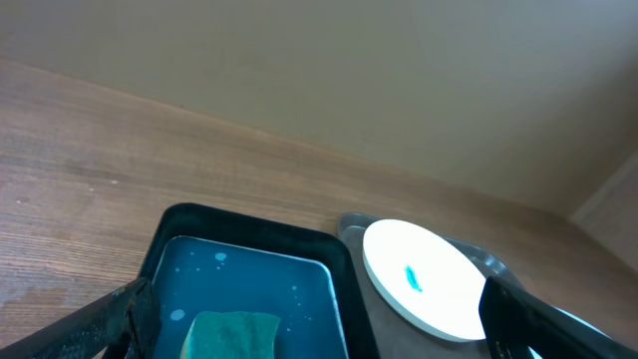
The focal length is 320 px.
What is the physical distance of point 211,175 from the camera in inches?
17.05

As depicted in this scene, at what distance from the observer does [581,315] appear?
501 mm

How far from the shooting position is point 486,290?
0.300 ft

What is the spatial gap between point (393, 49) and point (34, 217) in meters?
0.549

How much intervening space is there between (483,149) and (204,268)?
2.203 feet

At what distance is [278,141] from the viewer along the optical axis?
601mm

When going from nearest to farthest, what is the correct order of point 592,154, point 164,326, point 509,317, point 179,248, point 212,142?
point 509,317
point 164,326
point 179,248
point 212,142
point 592,154

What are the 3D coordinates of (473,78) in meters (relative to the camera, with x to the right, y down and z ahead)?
(0.301, -0.201, 0.634)

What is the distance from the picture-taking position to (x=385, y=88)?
2.016 ft

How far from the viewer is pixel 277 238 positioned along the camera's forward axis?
1.111 feet

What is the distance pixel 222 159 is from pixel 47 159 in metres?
0.200

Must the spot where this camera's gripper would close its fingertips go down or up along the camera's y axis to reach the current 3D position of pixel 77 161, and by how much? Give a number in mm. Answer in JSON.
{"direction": "up", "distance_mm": 55}

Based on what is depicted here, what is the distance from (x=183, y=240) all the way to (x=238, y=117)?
0.331 meters

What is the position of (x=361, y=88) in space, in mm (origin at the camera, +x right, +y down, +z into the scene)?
(77, -172, 606)

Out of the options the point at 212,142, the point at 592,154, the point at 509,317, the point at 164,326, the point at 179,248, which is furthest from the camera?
the point at 592,154

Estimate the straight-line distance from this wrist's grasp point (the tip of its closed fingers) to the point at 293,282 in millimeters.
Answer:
245

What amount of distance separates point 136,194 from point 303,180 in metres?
0.241

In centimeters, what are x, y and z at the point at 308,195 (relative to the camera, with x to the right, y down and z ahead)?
(-1.7, 2.3, 48.3)

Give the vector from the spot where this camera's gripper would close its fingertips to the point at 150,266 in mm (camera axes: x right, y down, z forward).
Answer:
(-135, 35, 162)

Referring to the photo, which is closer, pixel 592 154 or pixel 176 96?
pixel 176 96

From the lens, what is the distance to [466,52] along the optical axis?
600 mm

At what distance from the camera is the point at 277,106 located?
59.7 cm

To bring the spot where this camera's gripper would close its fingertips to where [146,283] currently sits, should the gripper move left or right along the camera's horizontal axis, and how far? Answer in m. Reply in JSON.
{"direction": "left", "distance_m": 0.048}

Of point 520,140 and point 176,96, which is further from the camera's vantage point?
point 520,140

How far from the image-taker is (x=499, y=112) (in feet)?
2.263

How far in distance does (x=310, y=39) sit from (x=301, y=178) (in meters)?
0.234

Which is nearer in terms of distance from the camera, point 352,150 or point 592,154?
point 352,150
